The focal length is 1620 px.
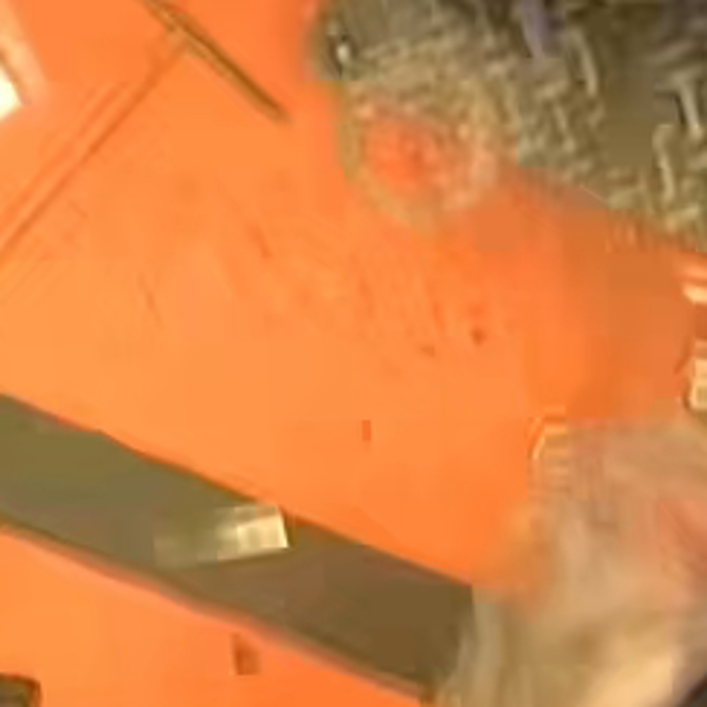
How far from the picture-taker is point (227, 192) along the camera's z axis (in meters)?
1.219

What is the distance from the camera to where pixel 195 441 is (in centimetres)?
122.4

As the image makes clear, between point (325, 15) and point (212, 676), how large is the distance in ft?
1.640

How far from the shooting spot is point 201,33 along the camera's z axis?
1210 millimetres

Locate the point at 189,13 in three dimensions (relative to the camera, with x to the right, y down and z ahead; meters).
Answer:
(-0.119, -0.245, 1.210)

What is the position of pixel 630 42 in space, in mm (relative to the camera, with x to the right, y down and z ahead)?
(205, -229, 1234)

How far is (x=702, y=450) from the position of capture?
3.662ft

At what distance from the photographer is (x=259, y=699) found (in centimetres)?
122.7

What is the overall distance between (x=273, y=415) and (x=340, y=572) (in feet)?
0.425

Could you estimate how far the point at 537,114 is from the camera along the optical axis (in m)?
1.242

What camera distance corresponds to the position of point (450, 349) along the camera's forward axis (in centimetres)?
119.7

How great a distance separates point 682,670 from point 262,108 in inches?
20.17

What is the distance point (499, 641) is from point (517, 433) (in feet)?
0.520

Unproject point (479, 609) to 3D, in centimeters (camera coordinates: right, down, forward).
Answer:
(9.5, 19.2, 120.5)

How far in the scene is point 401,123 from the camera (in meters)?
1.224

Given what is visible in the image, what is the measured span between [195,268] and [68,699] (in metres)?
0.345

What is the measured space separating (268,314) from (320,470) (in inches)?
4.88

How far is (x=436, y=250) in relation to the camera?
119.8 centimetres
